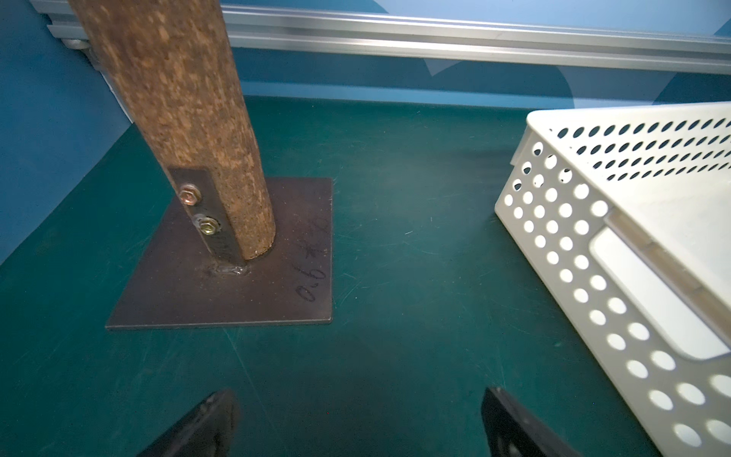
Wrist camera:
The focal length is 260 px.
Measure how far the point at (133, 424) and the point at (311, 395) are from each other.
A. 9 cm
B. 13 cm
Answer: A.
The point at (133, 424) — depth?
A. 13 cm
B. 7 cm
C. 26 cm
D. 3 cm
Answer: A.
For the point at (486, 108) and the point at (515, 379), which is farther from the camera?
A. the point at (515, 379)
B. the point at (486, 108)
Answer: B.
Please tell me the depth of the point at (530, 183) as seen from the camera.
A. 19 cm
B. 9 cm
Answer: A.
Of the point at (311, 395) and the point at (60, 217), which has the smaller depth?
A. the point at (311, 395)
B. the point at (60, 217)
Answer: A.
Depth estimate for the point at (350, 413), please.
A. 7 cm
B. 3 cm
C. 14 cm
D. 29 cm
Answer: C.
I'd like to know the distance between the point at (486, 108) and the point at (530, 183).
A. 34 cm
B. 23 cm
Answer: B.
